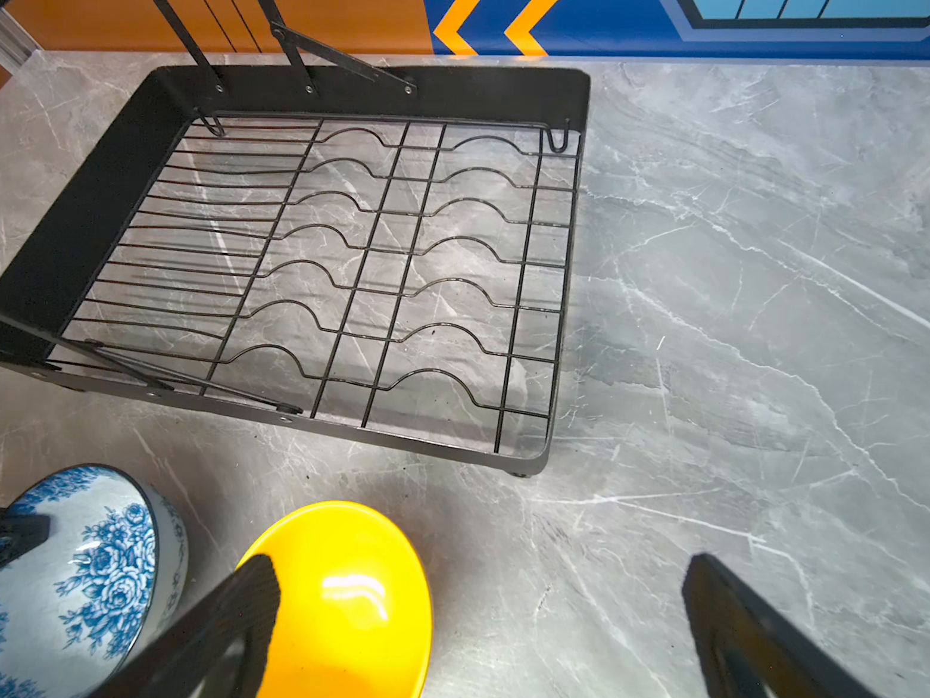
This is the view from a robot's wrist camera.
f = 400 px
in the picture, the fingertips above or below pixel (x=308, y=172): below
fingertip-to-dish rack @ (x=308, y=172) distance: 0.392 metres
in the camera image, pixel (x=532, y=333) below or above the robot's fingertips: above
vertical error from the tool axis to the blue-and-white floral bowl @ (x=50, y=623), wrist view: down: 0.159 metres
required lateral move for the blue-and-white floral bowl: left
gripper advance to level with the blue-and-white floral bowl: 0.084 metres
